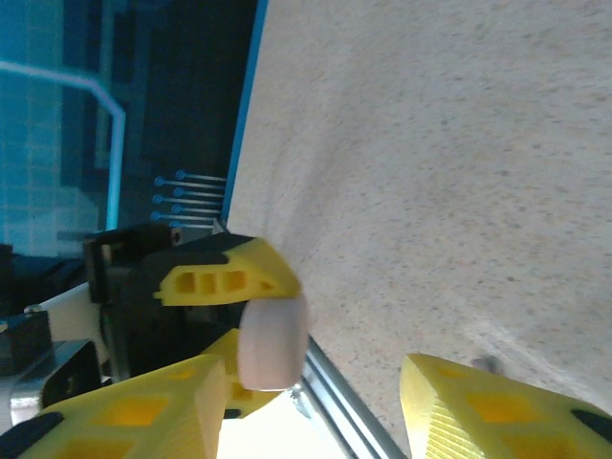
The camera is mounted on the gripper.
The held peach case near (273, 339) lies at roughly 16.1cm from the camera.
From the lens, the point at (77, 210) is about 69.4cm away.
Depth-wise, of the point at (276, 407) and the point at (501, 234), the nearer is the point at (501, 234).
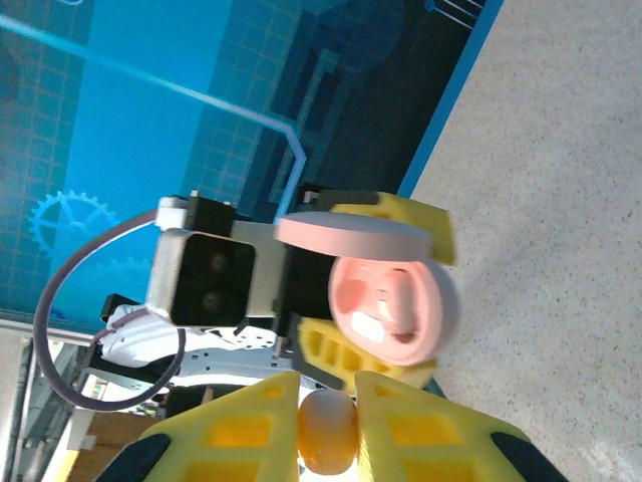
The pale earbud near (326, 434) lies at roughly 7.9cm from the camera.
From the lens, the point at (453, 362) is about 52.4cm away.
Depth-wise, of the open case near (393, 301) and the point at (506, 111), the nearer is the open case near (393, 301).
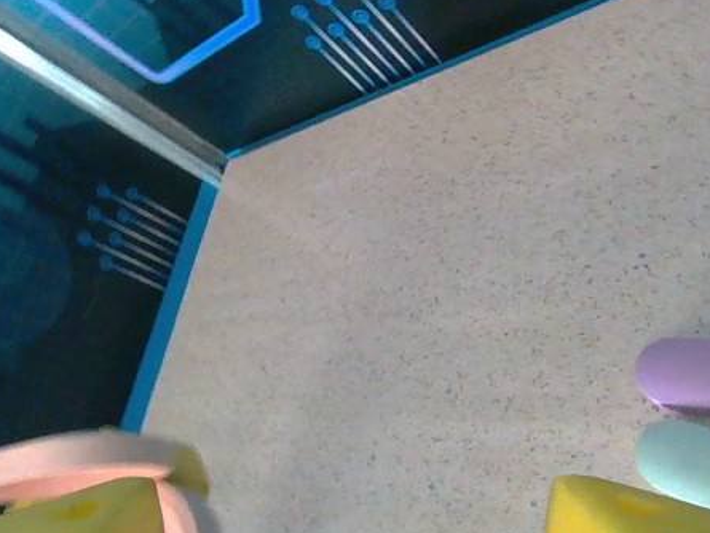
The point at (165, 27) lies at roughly 74.4cm from the camera.
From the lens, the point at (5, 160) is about 77.5cm away.
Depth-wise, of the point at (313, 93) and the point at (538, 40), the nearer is the point at (538, 40).
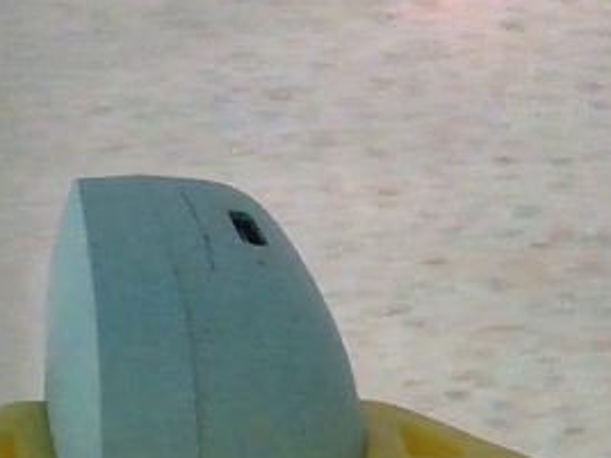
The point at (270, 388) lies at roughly 8.0cm from the camera.
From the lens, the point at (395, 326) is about 25.1cm away.
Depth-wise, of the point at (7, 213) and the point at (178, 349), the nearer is the point at (178, 349).
